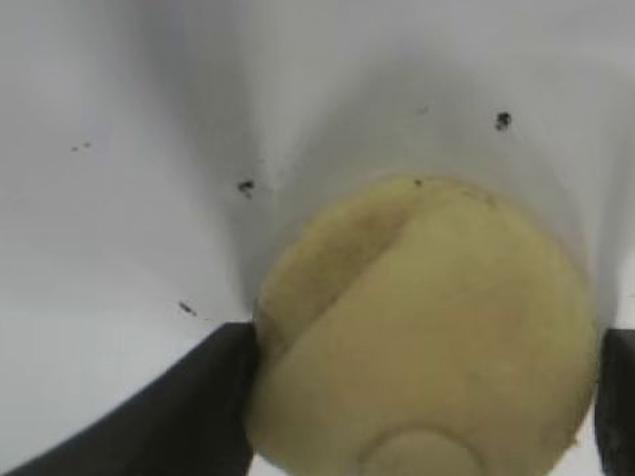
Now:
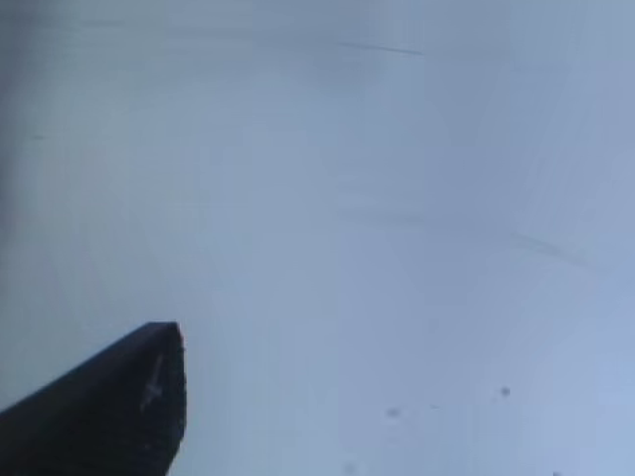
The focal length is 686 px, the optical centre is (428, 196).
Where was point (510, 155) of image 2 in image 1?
out of view
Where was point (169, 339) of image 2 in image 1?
on the gripper
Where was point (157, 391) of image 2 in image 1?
on the gripper
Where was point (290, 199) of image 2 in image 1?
out of view
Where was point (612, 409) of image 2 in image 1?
out of view
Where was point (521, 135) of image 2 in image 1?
out of view
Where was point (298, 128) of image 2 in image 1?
out of view
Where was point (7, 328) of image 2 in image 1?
out of view
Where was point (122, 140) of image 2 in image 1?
out of view
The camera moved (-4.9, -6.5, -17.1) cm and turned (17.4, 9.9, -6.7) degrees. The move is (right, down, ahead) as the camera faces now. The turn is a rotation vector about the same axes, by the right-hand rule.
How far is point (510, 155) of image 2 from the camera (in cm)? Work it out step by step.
Match in image 1: out of view, so can't triangulate
Depth by eye ≈ 28.1 cm
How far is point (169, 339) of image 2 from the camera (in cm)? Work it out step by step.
Match in image 1: it moves with the camera, so can't triangulate
Depth by eye ≈ 11.3 cm
